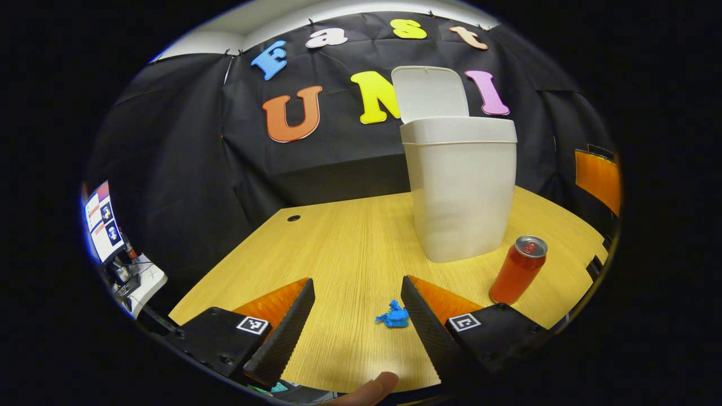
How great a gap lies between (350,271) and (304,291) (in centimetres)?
20.3

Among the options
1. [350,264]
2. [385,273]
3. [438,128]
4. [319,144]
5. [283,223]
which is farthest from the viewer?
[319,144]

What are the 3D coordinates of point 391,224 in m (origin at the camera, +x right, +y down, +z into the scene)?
(0.083, 0.051, 0.461)

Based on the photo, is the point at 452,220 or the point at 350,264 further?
the point at 350,264

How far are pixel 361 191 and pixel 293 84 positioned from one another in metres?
0.664

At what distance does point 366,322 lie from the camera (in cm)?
19.4

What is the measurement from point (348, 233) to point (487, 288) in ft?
1.124

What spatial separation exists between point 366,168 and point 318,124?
30.1cm

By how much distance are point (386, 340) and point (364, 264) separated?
175 mm

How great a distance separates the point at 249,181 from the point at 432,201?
826 mm

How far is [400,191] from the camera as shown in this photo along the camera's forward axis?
0.728 meters

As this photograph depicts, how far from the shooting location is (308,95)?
0.627 meters

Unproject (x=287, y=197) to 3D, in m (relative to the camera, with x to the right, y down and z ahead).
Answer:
(-0.329, -0.051, 0.780)

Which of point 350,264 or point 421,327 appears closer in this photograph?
point 421,327

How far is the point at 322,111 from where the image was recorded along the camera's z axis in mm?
652

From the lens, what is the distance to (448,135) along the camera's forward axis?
7.86 inches

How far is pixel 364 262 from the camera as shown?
0.326 metres

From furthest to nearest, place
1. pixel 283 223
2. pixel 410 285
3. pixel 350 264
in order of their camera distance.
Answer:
1. pixel 283 223
2. pixel 350 264
3. pixel 410 285

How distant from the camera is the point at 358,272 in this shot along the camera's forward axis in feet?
0.990

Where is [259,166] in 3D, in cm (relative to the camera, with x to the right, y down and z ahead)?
(-46.3, -21.4, 71.9)

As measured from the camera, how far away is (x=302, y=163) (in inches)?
28.44

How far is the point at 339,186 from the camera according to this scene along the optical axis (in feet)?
2.442

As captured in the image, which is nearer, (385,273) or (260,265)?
(385,273)
